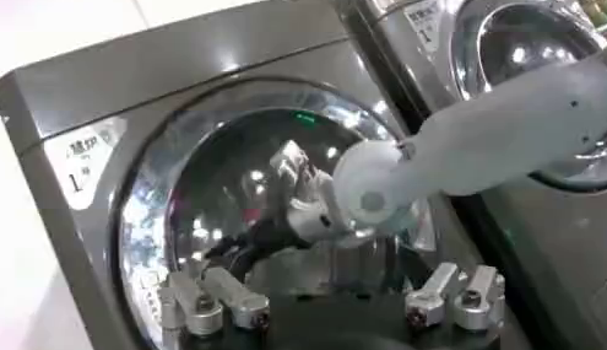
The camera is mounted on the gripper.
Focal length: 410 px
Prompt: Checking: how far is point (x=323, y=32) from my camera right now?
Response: 88.8 cm.

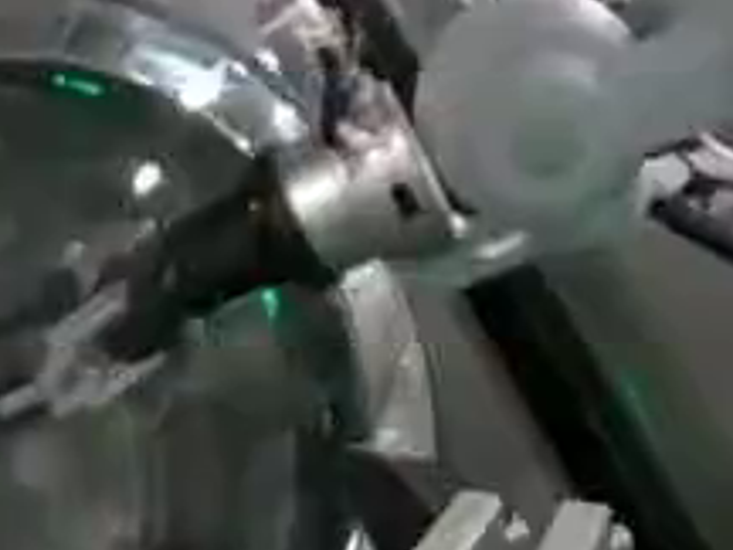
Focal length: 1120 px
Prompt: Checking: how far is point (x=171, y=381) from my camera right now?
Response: 69.2 cm.

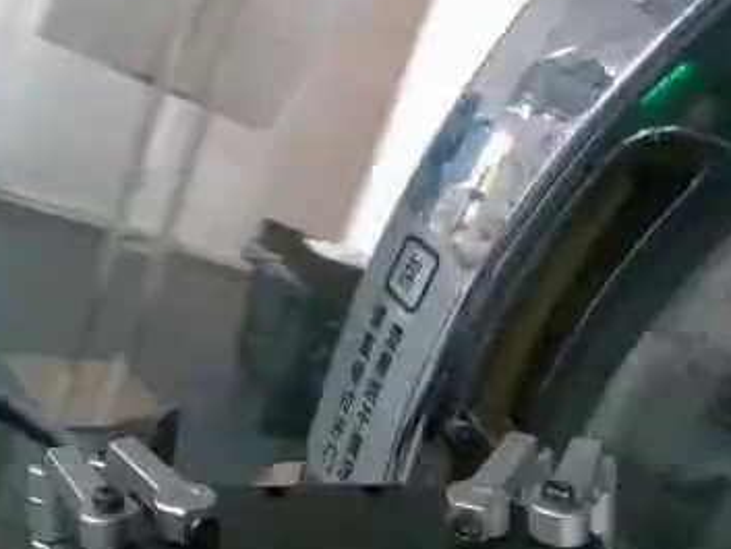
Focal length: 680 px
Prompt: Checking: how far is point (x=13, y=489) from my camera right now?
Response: 74.3 cm.

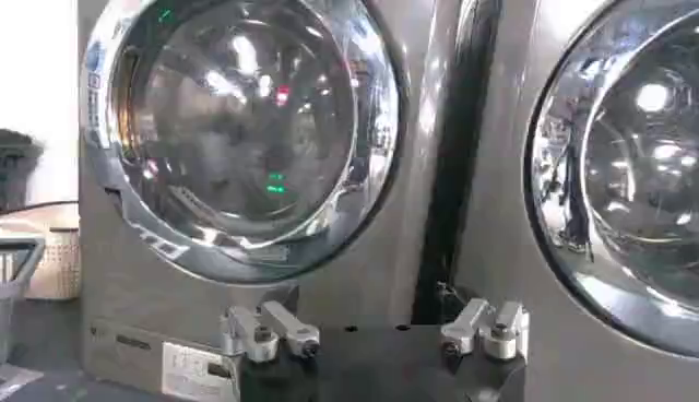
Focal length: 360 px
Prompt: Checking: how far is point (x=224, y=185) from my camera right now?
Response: 66.8 cm.

